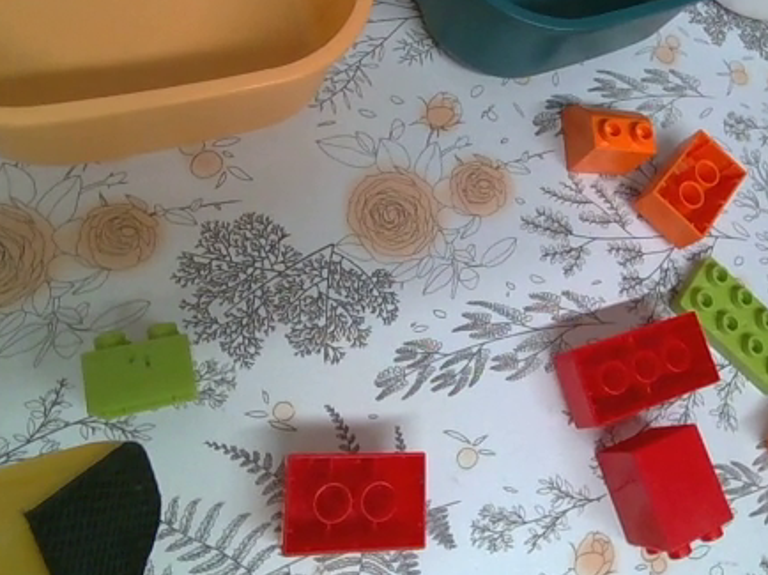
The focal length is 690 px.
<question>Viewing this photo on a small screen that starts at the top and scrolls down, which of the green lego at (745, 331) or the red lego at (349, 501) comes into view first?</question>
<answer>the green lego</answer>
<question>To drag the orange lego at (691, 191) toward the centre of the photo, which way should it be pulled, right or left?</question>
<answer>left</answer>
<question>If this photo were mirrored horizontally, which would appear on the right, the red lego at (349, 501) or the green lego at (745, 331)?</question>
<answer>the red lego</answer>
<question>To centre the orange lego at (691, 191) in view, should the wrist camera pan left or right?</question>
<answer>right</answer>
<question>In the camera's view, should the gripper head right or left to get from the green lego at (745, 331) to the red lego at (349, 501)?</question>
<answer>left</answer>
